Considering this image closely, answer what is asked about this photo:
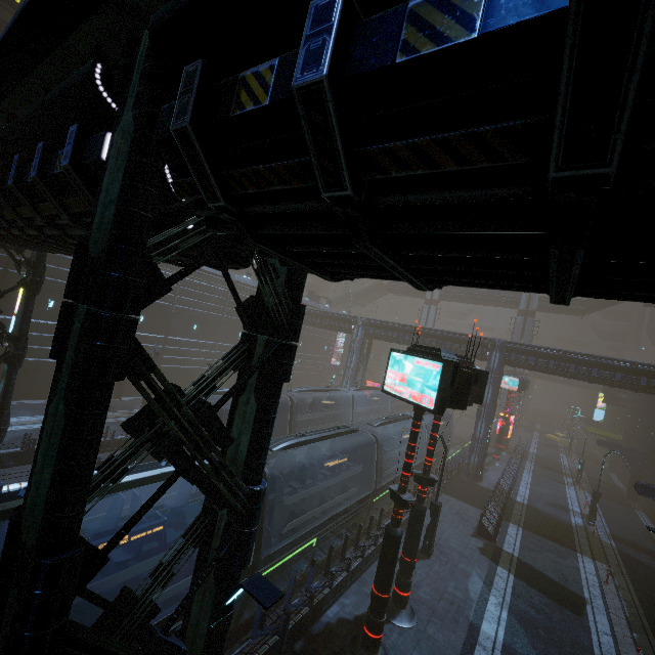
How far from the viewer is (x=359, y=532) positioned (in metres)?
14.8

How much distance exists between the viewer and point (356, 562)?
1305cm

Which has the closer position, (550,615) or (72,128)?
(72,128)

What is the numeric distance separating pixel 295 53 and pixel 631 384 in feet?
101

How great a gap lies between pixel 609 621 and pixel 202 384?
796 inches

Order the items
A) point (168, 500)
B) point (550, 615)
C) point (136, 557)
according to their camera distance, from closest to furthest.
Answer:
point (136, 557)
point (168, 500)
point (550, 615)

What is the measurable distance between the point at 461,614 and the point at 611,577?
36.9 feet

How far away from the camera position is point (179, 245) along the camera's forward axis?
4.59 meters

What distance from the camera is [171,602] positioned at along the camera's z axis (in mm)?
8859

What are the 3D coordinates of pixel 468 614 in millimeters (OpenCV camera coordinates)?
(5405, 11026, 12578)

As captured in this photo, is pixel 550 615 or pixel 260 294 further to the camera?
pixel 550 615

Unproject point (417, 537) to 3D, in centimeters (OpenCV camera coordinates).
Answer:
(324, 761, 1184)

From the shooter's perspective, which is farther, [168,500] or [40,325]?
[40,325]

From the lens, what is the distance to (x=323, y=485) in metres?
13.1

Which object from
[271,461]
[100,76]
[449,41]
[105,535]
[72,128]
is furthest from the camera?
[271,461]

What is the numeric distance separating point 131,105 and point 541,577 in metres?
22.9

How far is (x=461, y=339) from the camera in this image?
2952 cm

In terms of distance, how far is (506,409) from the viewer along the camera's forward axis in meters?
34.3

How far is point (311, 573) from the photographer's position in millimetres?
11844

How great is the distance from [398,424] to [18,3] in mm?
45694

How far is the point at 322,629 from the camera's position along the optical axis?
10.6m

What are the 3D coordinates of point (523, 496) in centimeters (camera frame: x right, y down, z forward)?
(1581, 1367, 2642)

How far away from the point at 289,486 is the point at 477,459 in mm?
21421
